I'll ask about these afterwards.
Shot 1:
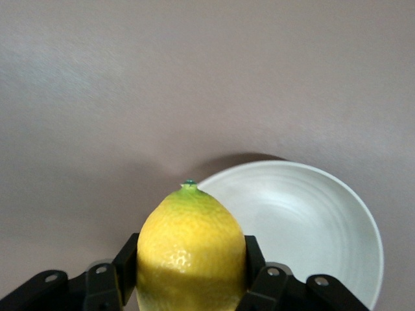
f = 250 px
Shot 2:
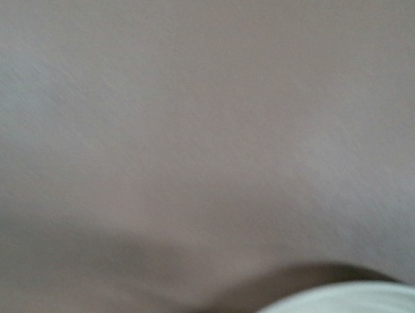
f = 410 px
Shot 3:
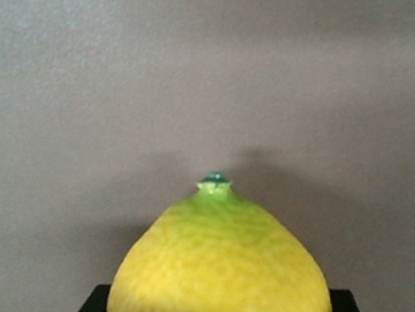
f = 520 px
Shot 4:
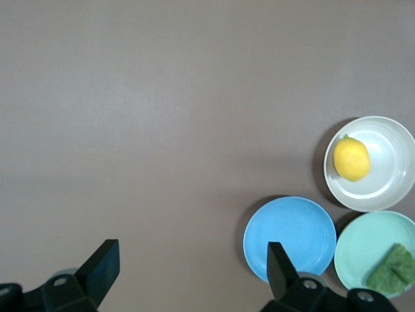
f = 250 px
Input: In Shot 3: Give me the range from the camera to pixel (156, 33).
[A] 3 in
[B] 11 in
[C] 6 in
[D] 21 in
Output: [C] 6 in
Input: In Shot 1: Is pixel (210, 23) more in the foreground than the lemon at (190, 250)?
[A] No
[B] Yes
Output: [A] No
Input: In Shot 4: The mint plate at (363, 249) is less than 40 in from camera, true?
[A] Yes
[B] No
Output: [A] Yes
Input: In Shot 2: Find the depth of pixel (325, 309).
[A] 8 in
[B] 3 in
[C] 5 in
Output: [A] 8 in
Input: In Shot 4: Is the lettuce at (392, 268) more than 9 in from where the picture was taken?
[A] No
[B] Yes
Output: [B] Yes
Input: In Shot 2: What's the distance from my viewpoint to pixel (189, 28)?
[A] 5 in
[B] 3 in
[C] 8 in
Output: [C] 8 in
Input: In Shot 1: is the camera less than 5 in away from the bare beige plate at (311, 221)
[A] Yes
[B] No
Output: [B] No
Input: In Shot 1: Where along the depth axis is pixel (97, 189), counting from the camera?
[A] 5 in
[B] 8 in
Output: [B] 8 in
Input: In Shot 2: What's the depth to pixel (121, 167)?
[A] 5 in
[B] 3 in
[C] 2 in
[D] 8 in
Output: [D] 8 in
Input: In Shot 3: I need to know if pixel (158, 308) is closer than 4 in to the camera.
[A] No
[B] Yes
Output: [A] No
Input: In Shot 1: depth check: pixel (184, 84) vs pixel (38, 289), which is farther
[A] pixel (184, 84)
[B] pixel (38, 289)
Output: [A] pixel (184, 84)
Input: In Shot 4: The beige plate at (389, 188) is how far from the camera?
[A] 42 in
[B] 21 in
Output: [B] 21 in
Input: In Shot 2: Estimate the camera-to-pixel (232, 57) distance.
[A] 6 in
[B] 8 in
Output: [B] 8 in
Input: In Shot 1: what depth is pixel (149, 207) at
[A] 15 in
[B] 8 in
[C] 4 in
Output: [B] 8 in
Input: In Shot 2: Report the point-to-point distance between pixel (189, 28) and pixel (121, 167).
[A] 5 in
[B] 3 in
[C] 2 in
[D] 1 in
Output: [B] 3 in
